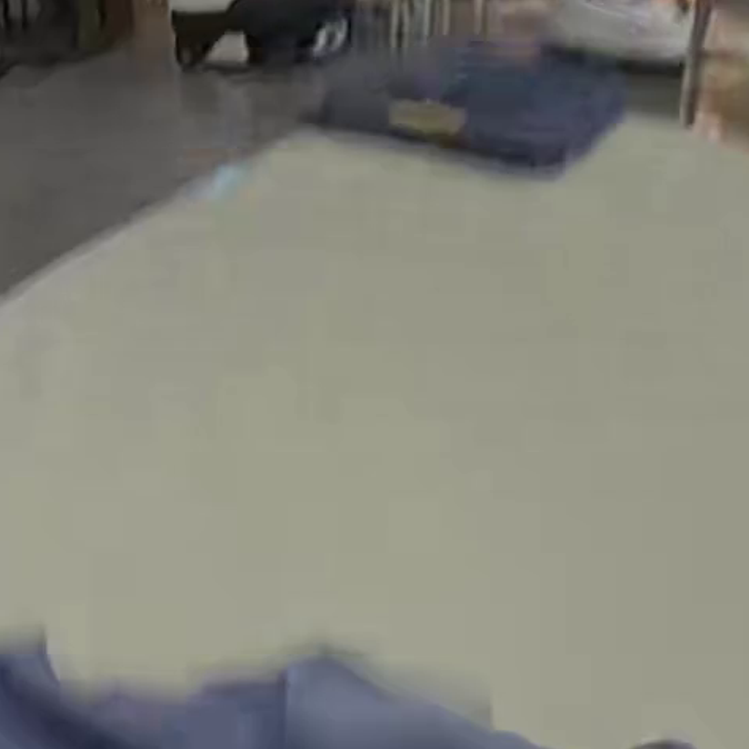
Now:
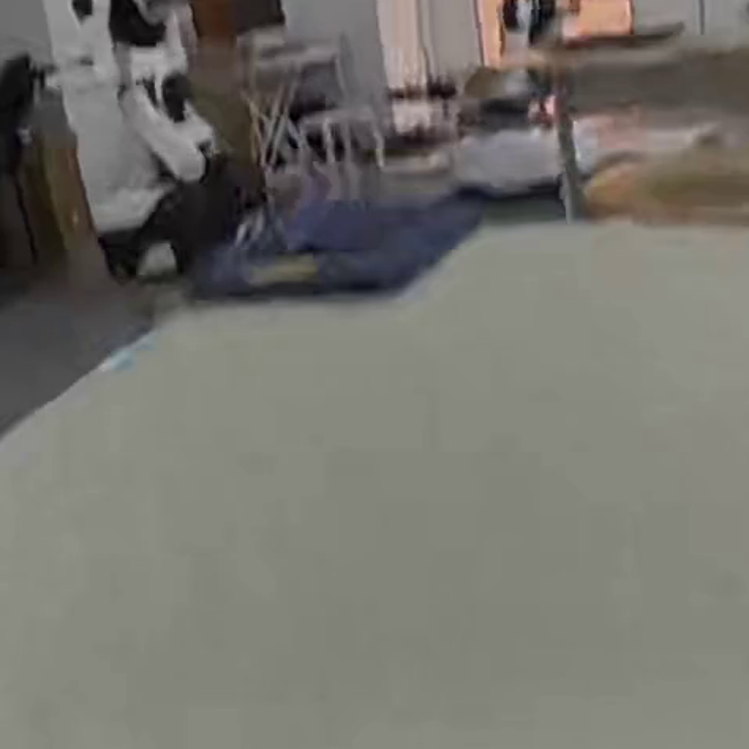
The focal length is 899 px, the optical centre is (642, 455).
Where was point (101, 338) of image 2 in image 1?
[161, 122]
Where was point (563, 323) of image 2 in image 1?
[732, 257]
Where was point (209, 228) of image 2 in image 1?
[285, 26]
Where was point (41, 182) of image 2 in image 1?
out of view
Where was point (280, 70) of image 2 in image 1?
out of view
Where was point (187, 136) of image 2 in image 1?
out of view
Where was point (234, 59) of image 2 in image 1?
out of view
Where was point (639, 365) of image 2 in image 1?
out of view
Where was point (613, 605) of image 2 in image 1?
out of view
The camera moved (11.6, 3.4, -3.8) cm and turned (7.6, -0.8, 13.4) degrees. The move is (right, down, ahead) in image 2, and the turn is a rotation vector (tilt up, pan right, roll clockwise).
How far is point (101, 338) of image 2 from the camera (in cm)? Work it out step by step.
Match in image 1: (161, 122)
Lens distortion: too large to triangulate
Depth ~ 283.6 cm
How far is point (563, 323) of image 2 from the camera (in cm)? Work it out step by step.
Match in image 1: (732, 257)
Lens distortion: small
Corrected for the turn = (732, 257) rotated by (-7.6, 0.8, -13.4) degrees = (709, 362)
Disparity in x = 709 - 563 = 146 px
Pixels from centre = 709 - 642 = 67 px
Depth = (focal length * move right - pixels from centre * move ahead) / disparity = (899 * 11.6 - 67 * (-3.8)) / 146 = (10428.4 - (-254.6)) / 146 = 10683 / 146 = 73.2 cm
